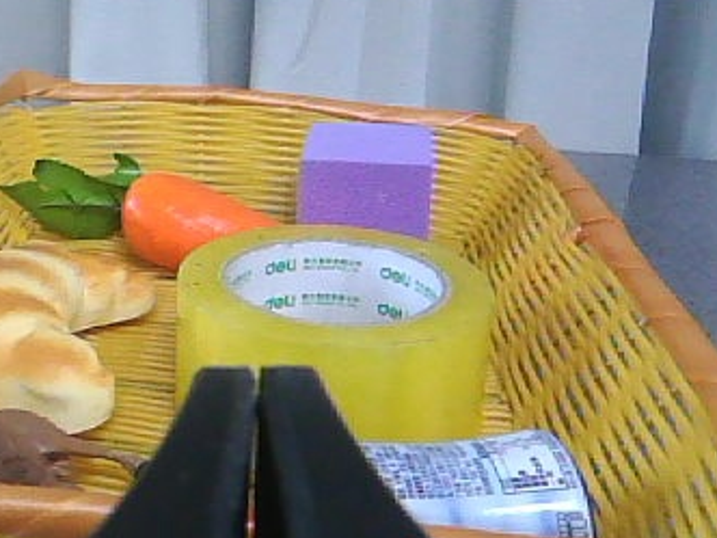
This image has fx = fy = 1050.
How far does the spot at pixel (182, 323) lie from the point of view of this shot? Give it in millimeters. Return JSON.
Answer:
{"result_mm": 351}
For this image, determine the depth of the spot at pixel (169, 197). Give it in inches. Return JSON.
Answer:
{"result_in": 18.7}
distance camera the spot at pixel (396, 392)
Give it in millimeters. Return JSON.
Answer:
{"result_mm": 331}
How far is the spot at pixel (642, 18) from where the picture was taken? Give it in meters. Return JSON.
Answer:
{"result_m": 0.716}
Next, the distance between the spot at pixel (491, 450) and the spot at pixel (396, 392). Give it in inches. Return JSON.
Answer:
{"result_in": 2.5}
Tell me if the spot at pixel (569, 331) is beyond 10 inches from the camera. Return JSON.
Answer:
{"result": true}
